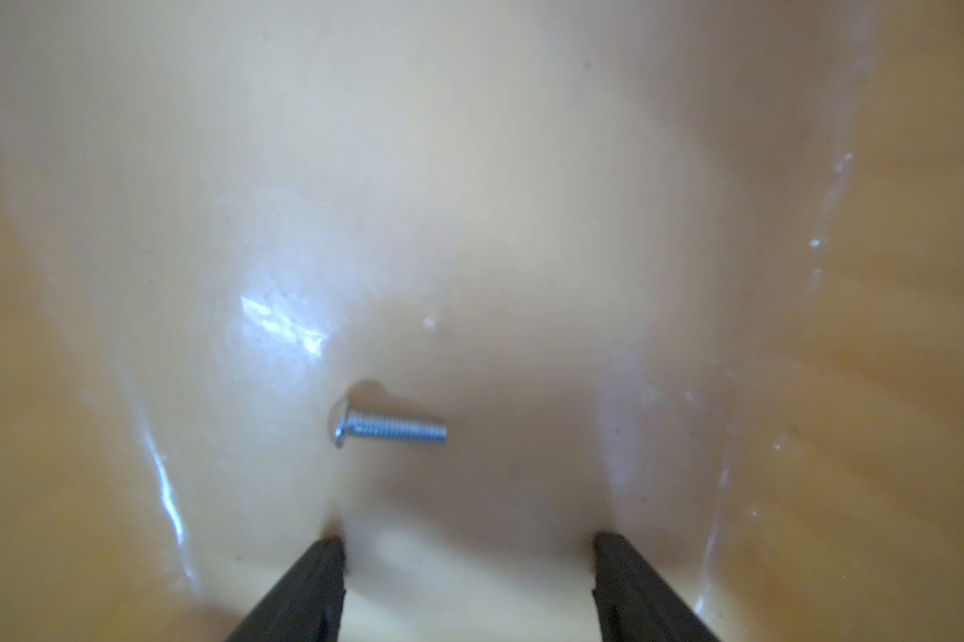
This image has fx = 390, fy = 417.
Input: left or right to line up w/ the tiny silvery-grey metal screw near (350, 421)?
Output: Easy: left.
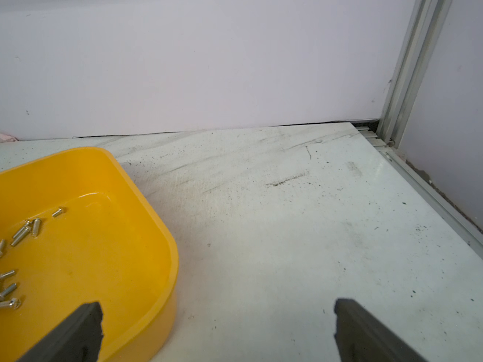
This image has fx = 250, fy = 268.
Input: left or right to line up w/ the tiny silvery-grey metal screw near (12, 304)?
Output: Easy: left.
